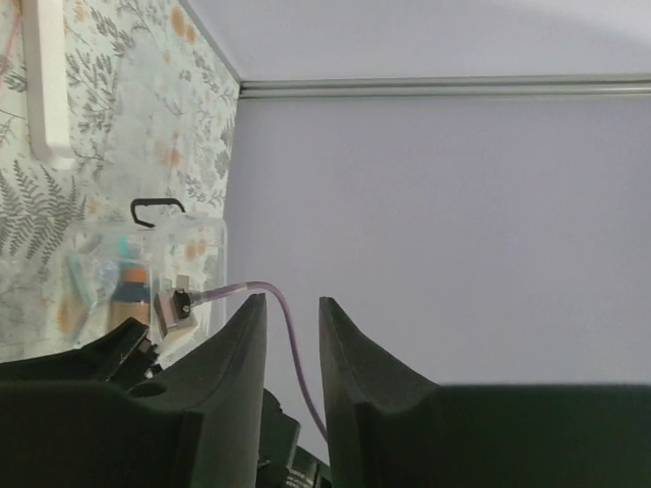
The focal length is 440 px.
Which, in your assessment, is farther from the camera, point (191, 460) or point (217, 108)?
point (217, 108)

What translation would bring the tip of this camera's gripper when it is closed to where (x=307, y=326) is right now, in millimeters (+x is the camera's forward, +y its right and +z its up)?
(726, -26, -146)

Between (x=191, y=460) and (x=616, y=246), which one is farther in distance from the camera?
(x=616, y=246)

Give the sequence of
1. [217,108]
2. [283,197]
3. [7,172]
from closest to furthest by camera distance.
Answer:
[7,172] < [217,108] < [283,197]

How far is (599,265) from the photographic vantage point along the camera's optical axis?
2.652 ft

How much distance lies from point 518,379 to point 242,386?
827 mm

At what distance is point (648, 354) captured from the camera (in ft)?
2.54

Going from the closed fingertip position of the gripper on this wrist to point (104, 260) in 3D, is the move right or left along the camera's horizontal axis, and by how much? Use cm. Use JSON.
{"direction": "left", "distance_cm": 24.9}

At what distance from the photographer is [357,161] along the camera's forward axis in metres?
0.91

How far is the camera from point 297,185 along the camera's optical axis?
0.92 metres

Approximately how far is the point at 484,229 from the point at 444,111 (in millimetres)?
252

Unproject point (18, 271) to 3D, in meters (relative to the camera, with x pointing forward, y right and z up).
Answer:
(0.394, -0.291, -0.026)

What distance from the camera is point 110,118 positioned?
1.668 feet

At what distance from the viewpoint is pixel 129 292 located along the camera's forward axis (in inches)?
19.95

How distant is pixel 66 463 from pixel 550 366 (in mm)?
897

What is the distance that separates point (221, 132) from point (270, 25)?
208mm

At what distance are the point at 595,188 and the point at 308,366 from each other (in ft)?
2.08

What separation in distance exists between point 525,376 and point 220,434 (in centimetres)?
85.1

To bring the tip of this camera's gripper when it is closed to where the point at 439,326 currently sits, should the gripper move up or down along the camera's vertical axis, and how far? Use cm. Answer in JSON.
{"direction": "down", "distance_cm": 13.6}

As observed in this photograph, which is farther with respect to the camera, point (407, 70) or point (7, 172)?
point (407, 70)

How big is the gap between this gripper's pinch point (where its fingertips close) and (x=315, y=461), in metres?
0.30

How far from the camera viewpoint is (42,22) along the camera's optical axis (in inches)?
14.97

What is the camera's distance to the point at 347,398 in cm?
7.2

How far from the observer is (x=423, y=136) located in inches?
35.18

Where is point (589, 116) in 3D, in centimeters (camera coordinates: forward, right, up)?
(85.2, 49.7, 24.1)

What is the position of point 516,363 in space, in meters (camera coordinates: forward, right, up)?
(0.806, 0.343, -0.216)

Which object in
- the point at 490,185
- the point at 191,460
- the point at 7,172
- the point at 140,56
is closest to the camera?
the point at 191,460
